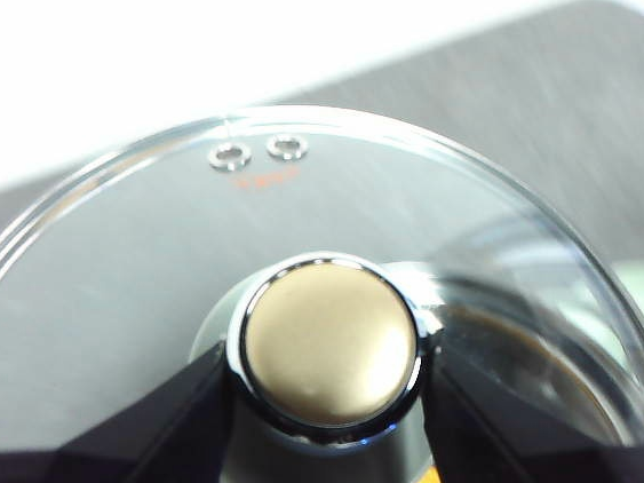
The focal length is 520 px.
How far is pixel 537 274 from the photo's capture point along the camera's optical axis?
21.4cm

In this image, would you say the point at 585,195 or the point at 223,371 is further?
the point at 585,195

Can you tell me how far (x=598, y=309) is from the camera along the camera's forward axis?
19.1 centimetres

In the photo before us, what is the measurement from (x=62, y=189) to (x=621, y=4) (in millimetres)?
987

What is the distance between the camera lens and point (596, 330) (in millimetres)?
184

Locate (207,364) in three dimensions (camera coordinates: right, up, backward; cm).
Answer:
(-2.4, -2.6, -11.1)

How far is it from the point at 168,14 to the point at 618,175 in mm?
550

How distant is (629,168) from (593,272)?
0.49 metres

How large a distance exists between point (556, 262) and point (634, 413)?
7.0cm

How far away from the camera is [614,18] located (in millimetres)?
855

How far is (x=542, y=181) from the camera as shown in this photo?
607mm

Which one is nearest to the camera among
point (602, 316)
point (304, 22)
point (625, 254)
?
point (602, 316)

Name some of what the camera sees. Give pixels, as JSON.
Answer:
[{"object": "lid", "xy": [125, 301]}]

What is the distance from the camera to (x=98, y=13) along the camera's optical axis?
1.860ft

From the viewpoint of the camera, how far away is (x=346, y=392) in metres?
0.10

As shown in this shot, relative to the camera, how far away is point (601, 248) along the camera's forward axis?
20.88 inches

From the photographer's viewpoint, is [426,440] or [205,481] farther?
[426,440]

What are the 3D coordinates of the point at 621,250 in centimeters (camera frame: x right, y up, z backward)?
(30.4, -0.9, -52.6)
